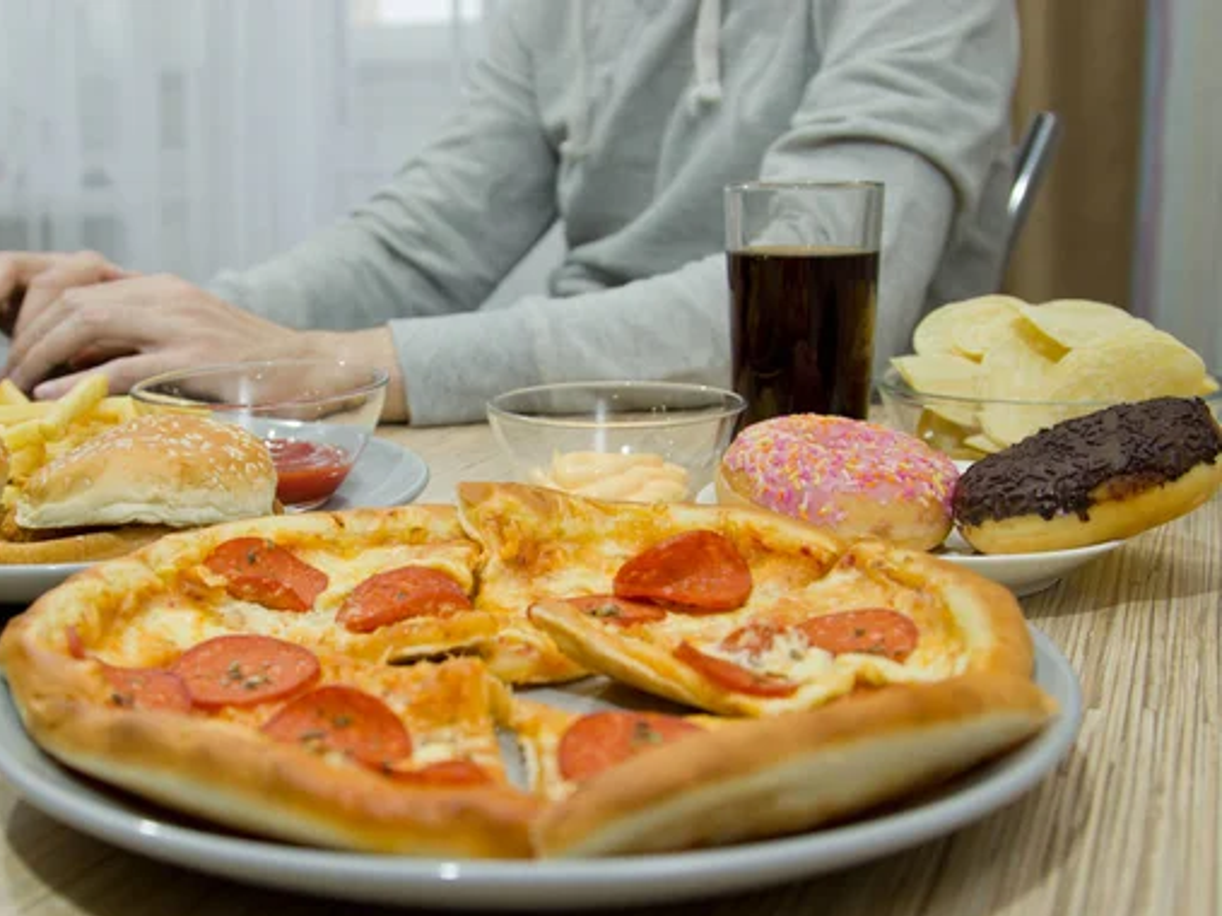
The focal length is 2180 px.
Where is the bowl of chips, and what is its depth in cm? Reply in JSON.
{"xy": [1030, 370], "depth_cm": 91.1}
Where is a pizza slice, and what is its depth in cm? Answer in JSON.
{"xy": [736, 601], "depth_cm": 66.1}
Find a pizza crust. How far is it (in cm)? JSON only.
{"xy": [791, 770], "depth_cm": 50.8}
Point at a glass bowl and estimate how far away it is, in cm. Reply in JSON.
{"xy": [982, 415], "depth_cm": 86.9}
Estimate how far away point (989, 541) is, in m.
0.74
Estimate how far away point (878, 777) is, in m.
0.52
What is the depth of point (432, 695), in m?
0.57
